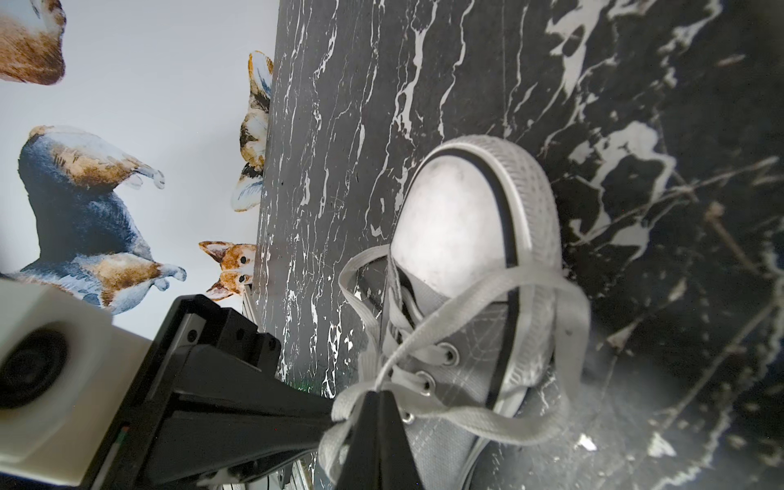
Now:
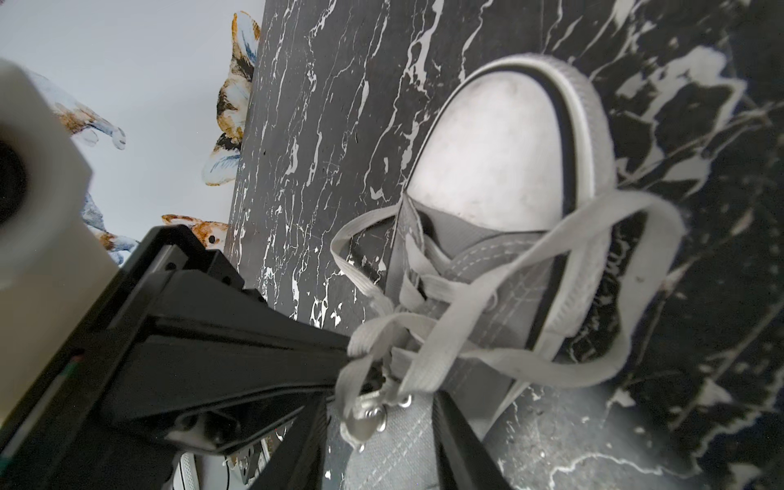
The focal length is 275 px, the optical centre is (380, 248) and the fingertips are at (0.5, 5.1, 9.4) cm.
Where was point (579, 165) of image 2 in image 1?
[518, 244]
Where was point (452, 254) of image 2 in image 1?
[424, 312]
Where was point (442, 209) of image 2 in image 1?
[413, 273]
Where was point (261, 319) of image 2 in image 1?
[261, 390]
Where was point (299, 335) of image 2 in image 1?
[293, 403]
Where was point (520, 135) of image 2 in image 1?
[468, 218]
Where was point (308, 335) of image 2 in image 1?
[300, 402]
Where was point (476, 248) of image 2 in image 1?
[439, 312]
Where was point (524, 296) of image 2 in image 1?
[481, 357]
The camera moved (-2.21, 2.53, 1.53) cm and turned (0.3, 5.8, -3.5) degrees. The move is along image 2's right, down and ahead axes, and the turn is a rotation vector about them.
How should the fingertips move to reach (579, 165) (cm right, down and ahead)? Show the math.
Same point in image 1: (518, 244)
Lens distortion: small
Corrected for the turn = (518, 244) rotated by (-0.3, -5.8, 3.5) degrees = (485, 253)
Disparity in x = 485 − 579 = -94 px
Pixels from centre = 485 − 380 = 105 px
Depth = (focal length × move right − pixels from centre × move ahead) ÷ disparity = (275 × (-2.21) − 105 × 1.53) ÷ (-94) = (-607.75 − 160.65) ÷ (-94) = -768.4 ÷ (-94) = 8.2 cm
Right of the camera ≈ 6.0 cm
Down from the camera ≈ -2.3 cm
From the fingertips = (right, down, depth) − fingertips = (6.0, -2.3, 8.2) − (0.5, 5.1, 9.4) = (5.5, -7.4, -1.2) cm
Between the fingers? no
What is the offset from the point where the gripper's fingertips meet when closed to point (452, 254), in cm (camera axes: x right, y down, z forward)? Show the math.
Same point in image 1: (424, 312)
Lens distortion: small
Corrected for the turn = (424, 312) rotated by (-0.3, -5.8, 3.5) degrees = (392, 315)
Disparity in y = 315 − 254 = 61 px
Pixels from centre = 315 − 248 = 67 px
Depth = (focal length × move down − pixels from centre × move ahead) ÷ disparity = (275 × 2.53 − 67 × 1.53) ÷ 61 = (695.75 − 102.51) ÷ 61 = 593.24 ÷ 61 = 9.7 cm
Right of the camera = (x − centre x) × depth ÷ focal length = (452 − 380) × 9.7 ÷ 275 = 2.5 cm
Down from the camera = (y − centre y) × depth ÷ focal length = (254 − 248) × 9.7 ÷ 275 = 0.2 cm
From the fingertips = (right, down, depth) − fingertips = (2.5, 0.2, 9.7) − (0.5, 5.1, 9.4) = (2.0, -4.9, 0.3) cm
Between the fingers? no
